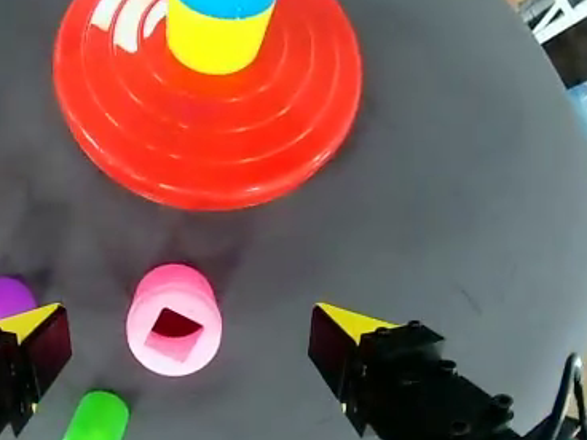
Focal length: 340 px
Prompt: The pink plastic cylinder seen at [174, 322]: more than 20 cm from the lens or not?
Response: no

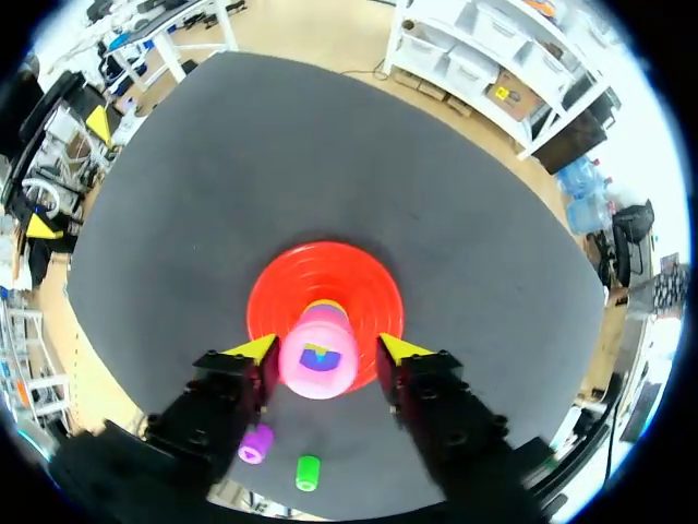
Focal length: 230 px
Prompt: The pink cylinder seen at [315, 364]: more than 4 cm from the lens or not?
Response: yes

